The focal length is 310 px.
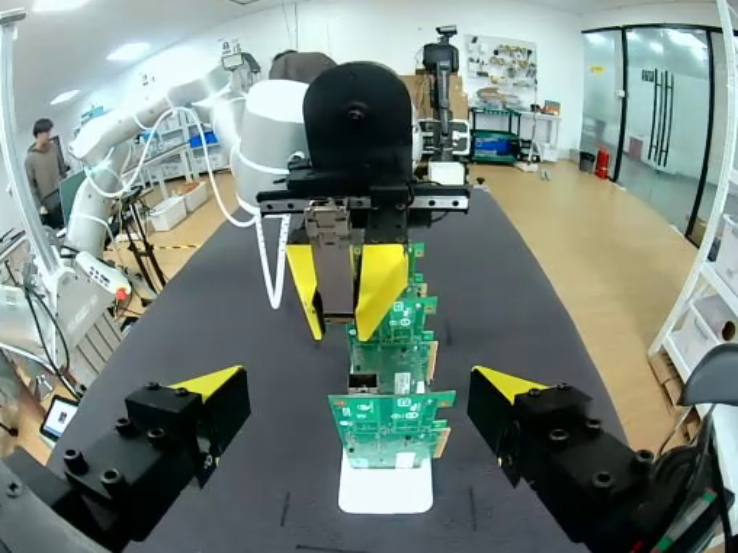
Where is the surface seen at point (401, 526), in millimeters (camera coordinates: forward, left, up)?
(188, -26, -205)

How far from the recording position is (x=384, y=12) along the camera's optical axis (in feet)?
9.033

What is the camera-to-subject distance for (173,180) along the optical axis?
13.611ft

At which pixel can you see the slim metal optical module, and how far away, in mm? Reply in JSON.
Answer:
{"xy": [334, 264], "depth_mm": 110}

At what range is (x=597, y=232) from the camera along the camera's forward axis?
6.411ft

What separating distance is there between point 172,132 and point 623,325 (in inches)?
219.09

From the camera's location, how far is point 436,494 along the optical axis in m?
0.209

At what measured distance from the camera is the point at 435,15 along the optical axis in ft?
8.947

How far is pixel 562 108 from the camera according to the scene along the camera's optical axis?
3242 mm

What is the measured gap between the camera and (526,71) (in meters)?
3.026

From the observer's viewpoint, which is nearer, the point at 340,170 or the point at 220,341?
the point at 340,170

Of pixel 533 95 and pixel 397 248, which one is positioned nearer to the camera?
pixel 397 248

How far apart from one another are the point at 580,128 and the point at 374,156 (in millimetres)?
4952

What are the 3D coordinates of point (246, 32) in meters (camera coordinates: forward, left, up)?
(2.949, 1.694, 3.317)

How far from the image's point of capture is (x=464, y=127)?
2684mm

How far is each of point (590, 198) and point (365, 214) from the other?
132.66 inches

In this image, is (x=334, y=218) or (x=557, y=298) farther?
(x=557, y=298)

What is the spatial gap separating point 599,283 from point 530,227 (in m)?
0.755
